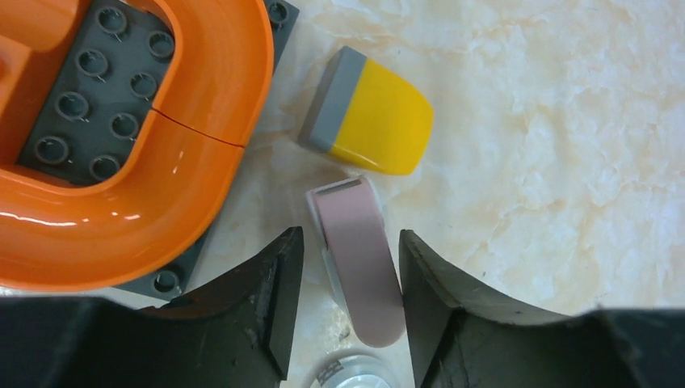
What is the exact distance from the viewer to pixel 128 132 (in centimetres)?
12.2

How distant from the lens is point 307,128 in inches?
5.73

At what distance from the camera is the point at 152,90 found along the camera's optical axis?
12.3 centimetres

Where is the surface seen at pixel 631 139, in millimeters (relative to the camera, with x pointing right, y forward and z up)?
(196, 239, 38)

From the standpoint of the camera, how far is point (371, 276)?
131 millimetres

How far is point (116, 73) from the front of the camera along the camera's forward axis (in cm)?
12.0

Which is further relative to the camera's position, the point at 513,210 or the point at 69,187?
the point at 513,210

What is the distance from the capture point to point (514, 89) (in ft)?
0.653

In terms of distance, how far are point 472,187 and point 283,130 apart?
0.107 metres

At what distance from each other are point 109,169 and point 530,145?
0.690 ft

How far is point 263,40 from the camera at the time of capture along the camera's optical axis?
12.1cm

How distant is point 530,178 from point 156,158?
0.641 feet

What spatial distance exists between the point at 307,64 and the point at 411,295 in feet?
0.354

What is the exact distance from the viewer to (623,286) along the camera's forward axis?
0.244 metres

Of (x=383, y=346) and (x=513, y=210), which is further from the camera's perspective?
(x=513, y=210)

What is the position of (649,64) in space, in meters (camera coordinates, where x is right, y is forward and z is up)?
(0.211, 0.241, 0.091)

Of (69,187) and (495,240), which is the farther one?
(495,240)

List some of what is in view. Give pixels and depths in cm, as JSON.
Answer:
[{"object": "pink block", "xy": [360, 279], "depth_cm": 13.0}]
